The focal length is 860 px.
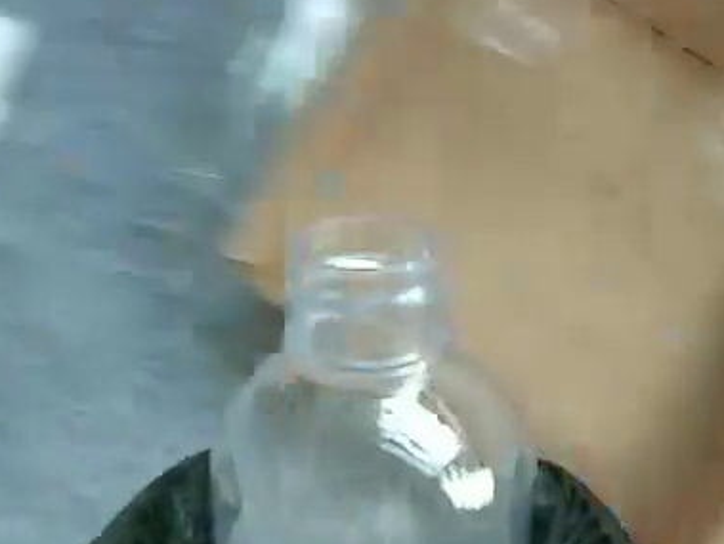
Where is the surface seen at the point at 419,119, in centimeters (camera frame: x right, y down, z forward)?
(1.8, -4.8, 27.4)

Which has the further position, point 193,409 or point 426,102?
point 426,102

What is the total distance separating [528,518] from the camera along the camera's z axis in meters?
0.116

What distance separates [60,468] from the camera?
0.816 feet

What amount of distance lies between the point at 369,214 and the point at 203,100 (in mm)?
62

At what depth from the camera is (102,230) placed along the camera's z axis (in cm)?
26.2

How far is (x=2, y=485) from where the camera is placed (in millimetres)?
247

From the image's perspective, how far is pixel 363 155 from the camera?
0.271 m

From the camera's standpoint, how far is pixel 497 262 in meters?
0.269

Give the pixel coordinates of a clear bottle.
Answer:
(367, 436)

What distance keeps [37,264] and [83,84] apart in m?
0.056

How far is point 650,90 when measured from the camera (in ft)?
0.923

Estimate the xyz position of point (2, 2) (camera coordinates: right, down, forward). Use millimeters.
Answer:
(-108, -81, 271)

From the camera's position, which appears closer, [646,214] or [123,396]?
[123,396]

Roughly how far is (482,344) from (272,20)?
12.1 cm

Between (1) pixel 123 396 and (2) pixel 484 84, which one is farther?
(2) pixel 484 84

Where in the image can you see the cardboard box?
(625, 283)

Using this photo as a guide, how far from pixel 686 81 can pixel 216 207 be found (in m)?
0.157

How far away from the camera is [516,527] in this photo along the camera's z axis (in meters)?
0.116
